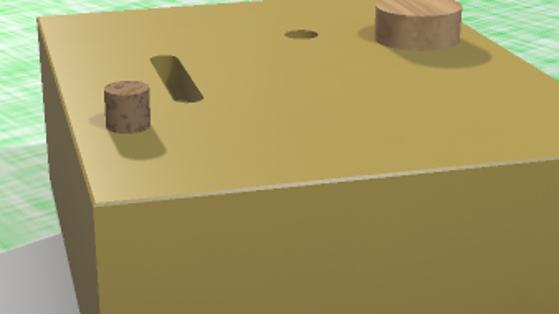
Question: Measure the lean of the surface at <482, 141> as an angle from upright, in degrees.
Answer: approximately 90 deg

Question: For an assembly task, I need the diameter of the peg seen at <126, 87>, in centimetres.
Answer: approximately 1 cm

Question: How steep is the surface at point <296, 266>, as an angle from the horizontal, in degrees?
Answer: approximately 90 deg

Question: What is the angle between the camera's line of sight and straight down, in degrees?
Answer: approximately 68 deg

